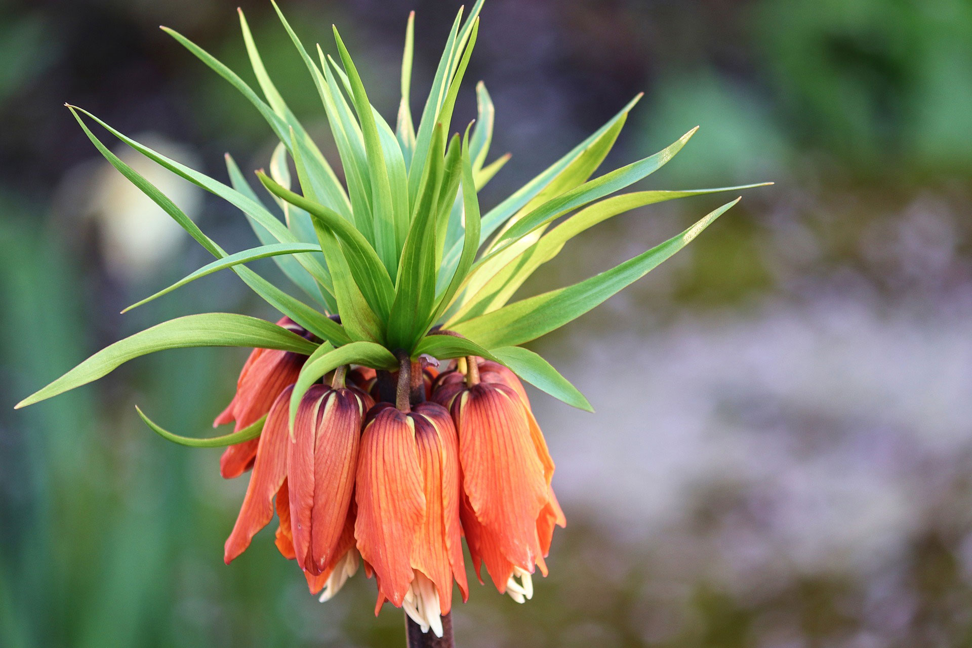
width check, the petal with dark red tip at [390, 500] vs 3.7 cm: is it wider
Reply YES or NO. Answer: NO
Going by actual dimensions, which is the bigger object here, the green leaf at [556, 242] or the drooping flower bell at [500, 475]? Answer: Looks like the green leaf.
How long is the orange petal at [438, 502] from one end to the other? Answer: Best guess, 5.2 cm.
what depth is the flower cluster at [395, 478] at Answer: That's 27.3 cm.
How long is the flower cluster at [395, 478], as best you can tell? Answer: My estimate is 9.1 cm.
